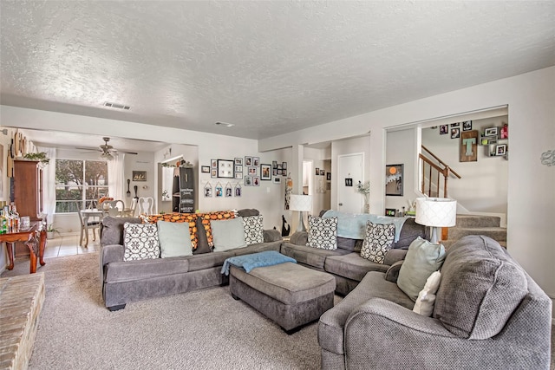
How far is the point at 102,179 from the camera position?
8234 millimetres

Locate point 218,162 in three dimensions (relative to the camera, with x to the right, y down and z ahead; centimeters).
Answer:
(-133, -50, 602)

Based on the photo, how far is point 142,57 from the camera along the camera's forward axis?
2395 millimetres

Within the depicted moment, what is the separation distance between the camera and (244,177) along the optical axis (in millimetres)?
6445

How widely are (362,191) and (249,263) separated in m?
3.62

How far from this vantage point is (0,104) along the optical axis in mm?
3775

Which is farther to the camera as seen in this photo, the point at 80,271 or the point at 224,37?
the point at 80,271

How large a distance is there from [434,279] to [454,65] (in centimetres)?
208

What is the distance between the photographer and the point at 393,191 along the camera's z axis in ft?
17.5

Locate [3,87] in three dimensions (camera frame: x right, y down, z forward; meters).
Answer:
(-3.19, -1.13, 3.13)

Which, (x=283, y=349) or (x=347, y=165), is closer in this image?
(x=283, y=349)

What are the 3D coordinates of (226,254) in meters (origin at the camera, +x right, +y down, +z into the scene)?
(-0.68, 0.93, 3.61)

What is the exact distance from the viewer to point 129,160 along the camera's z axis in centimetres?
856

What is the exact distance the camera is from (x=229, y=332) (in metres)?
2.38

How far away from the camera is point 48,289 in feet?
11.1

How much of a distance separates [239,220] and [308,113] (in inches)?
78.7

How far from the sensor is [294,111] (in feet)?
13.6

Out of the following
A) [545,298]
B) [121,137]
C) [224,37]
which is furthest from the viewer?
[121,137]

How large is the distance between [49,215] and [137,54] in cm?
730

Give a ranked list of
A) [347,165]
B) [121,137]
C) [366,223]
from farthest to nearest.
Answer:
[347,165], [121,137], [366,223]

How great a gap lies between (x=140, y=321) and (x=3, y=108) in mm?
3740

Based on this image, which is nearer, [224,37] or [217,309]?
[224,37]

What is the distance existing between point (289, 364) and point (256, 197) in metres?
4.84
